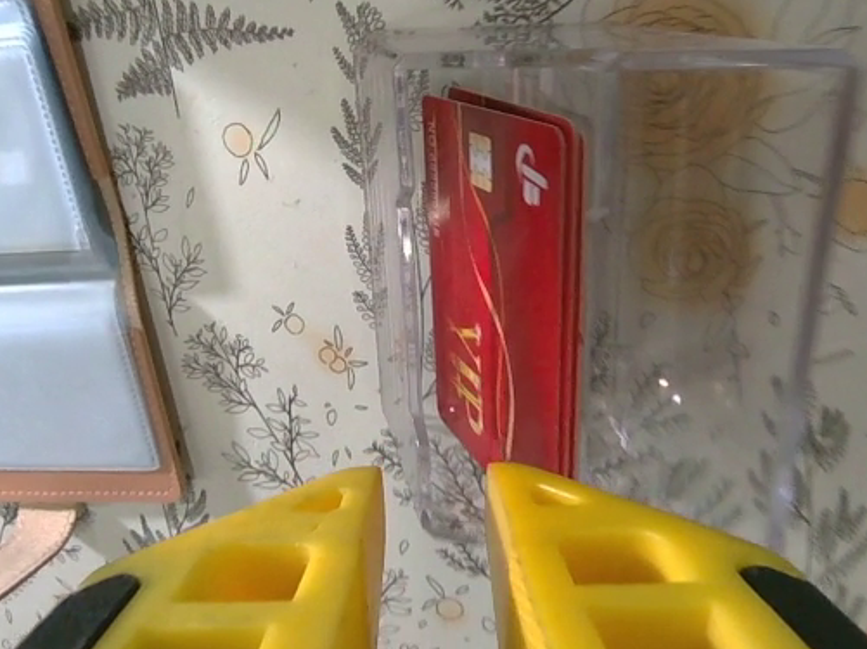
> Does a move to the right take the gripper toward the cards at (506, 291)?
Yes
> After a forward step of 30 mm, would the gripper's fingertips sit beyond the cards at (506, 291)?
No
